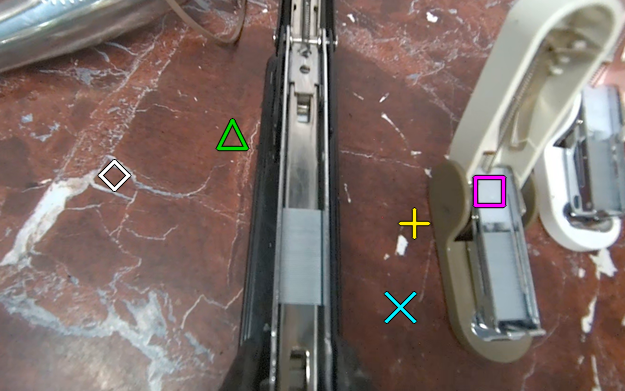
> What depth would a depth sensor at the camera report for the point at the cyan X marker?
~126 millimetres
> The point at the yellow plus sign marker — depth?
~135 millimetres
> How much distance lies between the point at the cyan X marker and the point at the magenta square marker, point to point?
~52 millimetres
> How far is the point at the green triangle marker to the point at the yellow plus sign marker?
~85 millimetres
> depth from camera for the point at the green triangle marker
~137 millimetres
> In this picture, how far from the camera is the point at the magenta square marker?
~120 millimetres
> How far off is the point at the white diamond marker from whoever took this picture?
~127 millimetres
